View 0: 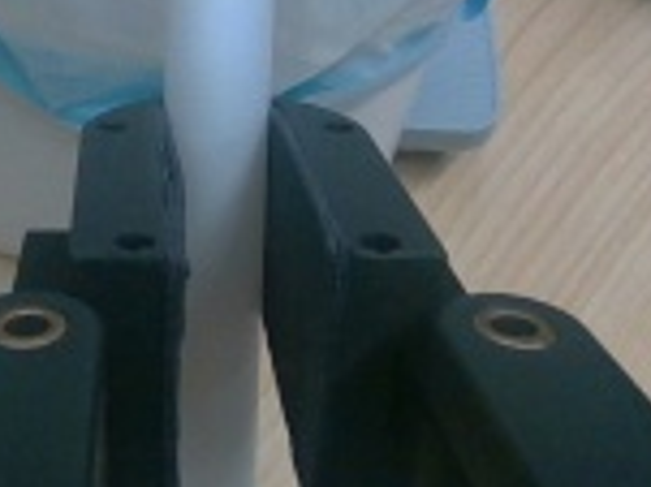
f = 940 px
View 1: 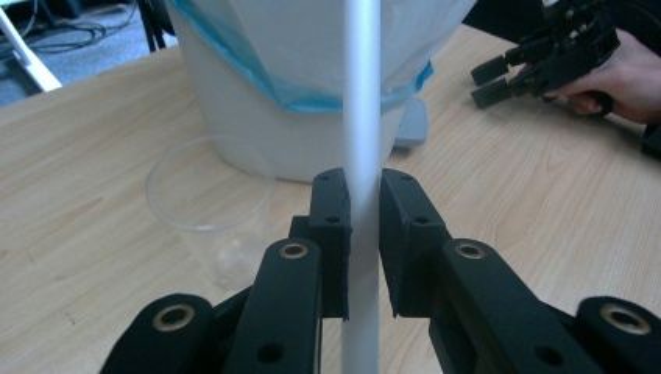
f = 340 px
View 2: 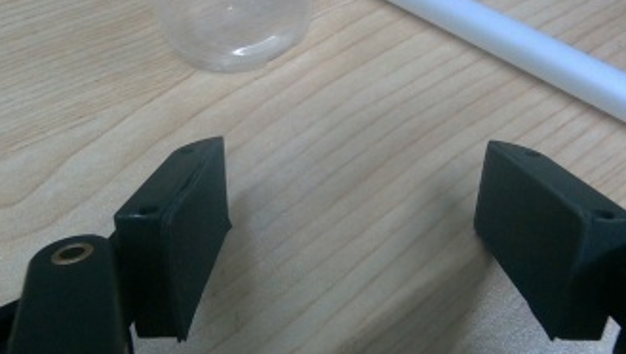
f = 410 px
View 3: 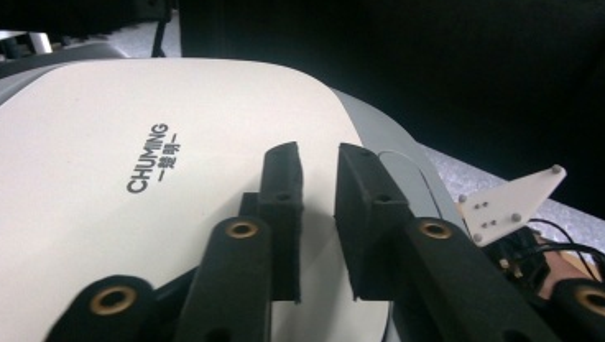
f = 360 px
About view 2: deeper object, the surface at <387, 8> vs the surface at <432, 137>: the surface at <387, 8>
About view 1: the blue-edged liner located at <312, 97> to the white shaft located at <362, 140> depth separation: 124 millimeters
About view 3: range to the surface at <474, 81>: 1195 millimeters
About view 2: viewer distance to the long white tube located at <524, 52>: 122 millimeters
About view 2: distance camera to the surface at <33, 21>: 136 millimeters
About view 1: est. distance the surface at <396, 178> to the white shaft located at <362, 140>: 15 millimeters
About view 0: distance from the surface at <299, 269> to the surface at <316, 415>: 14 millimeters
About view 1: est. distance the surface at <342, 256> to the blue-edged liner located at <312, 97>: 163 millimeters
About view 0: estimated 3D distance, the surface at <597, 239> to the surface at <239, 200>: 234 millimeters
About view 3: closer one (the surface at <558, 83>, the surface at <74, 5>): the surface at <74, 5>
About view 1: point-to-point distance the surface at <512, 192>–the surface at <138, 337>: 336 millimeters
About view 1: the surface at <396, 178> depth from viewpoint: 100 millimeters
